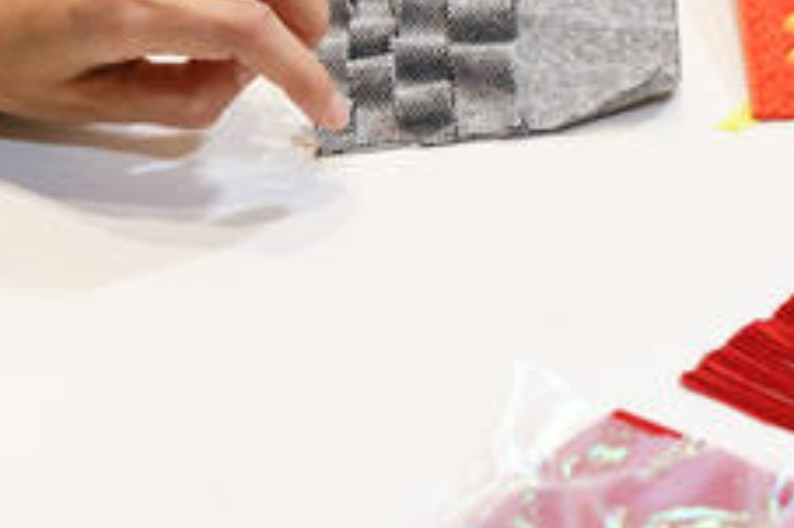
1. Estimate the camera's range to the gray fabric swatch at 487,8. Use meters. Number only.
1.2
